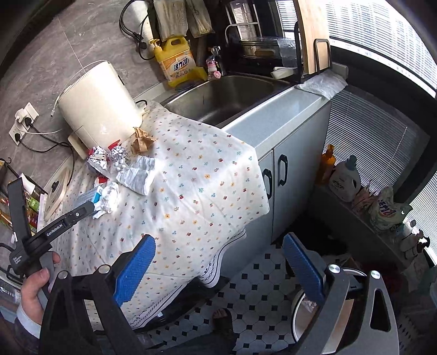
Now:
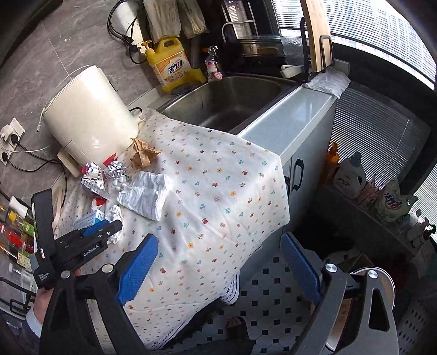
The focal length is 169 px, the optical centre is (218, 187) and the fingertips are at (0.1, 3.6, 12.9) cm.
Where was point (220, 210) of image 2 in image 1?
[194, 189]
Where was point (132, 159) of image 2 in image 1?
[132, 145]
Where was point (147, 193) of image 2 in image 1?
[140, 173]
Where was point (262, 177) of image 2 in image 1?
[234, 164]
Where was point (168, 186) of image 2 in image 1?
[158, 168]
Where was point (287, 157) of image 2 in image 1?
[264, 150]
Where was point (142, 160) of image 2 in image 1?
[140, 146]
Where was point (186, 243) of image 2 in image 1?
[163, 213]
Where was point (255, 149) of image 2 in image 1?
[233, 141]
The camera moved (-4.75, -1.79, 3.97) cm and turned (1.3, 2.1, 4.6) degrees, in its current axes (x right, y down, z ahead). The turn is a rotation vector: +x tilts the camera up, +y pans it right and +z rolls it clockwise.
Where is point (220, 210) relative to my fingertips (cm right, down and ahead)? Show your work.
Same point in image 1: (194, 189)
Lens distortion: small
Without the rotation = (194, 189) rotated by (-1.3, -2.1, -4.6) degrees = (188, 195)
Shift in x = 188 − 220 = -32 px
Pixels from centre = 188 − 218 = -30 px
Depth = (focal length × move right − pixels from centre × move ahead) ÷ shift = (169 × (-4.75) − (-30) × 3.97) ÷ (-32) = (-802.75 − (-119.1)) ÷ (-32) = -683.65 ÷ (-32) = 21.4 cm
Right of the camera = (x − centre x) × depth ÷ focal length = (220 − 218) × 21.4 ÷ 169 = 0.3 cm
Down from the camera = (y − centre y) × depth ÷ focal length = (210 − 187) × 21.4 ÷ 169 = 2.9 cm
From the fingertips = (right, down, depth) − fingertips = (0.3, 2.9, 21.4) − (0.1, 3.6, 12.9) = (0.2, -0.7, 8.5) cm
Would the fingertips close on that exact spot? no
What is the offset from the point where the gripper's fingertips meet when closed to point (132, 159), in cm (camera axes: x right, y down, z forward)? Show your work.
Same point in image 1: (132, 145)
Lens distortion: too large to triangulate
Depth by eye ≈ 30.8 cm
Right of the camera ≈ -17.6 cm
Down from the camera ≈ -5.7 cm
From the fingertips = (right, down, depth) − fingertips = (-17.6, -5.7, 30.8) − (0.1, 3.6, 12.9) = (-17.7, -9.3, 17.9) cm
Would the fingertips close on that exact spot? no
